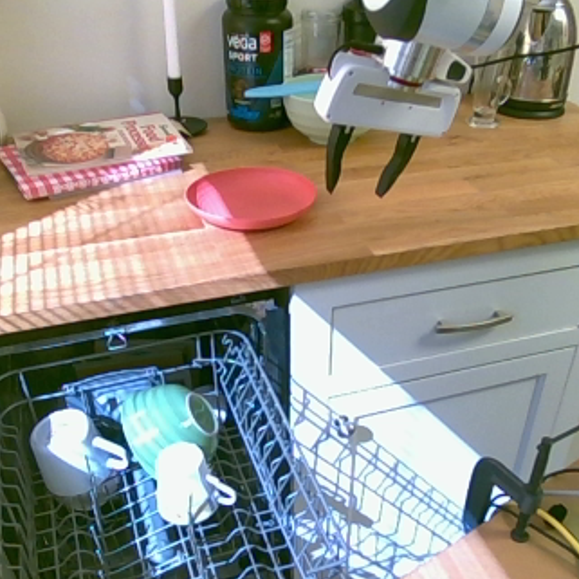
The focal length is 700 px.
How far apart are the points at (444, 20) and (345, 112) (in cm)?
18.1
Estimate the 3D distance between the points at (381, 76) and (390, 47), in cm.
3.4
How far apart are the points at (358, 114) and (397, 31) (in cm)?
16.1
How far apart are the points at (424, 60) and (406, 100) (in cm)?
6.6
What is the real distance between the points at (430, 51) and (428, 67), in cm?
1.9
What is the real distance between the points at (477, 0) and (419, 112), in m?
0.207
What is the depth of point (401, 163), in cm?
96.6
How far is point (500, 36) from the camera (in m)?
0.748
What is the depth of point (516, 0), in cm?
72.8
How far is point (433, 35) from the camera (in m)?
0.732
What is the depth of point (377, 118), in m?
0.893
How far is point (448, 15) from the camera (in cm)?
71.0
